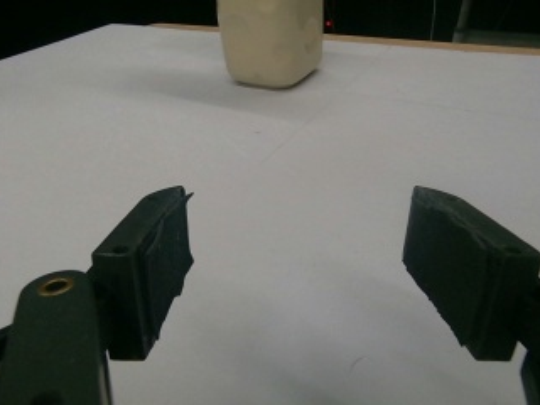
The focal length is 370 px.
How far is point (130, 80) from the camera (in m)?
0.408
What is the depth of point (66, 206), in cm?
22.9
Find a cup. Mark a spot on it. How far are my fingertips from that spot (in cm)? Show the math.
Where the fingertips would meet: pixel (296, 223), depth ≈ 11.2 cm
Cup: pixel (274, 41), depth ≈ 31.4 cm
Forward = object depth − fingertip depth = 31.4 − 11.2 = 20.2 cm
Right of the fingertips ≈ -0.3 cm
Down from the fingertips ≈ -14.5 cm
Total distance = √(forward² + right² + down²) = √(20.2² + (-0.3)² + (-14.5)²) = 24.9 cm
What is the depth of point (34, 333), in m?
0.056
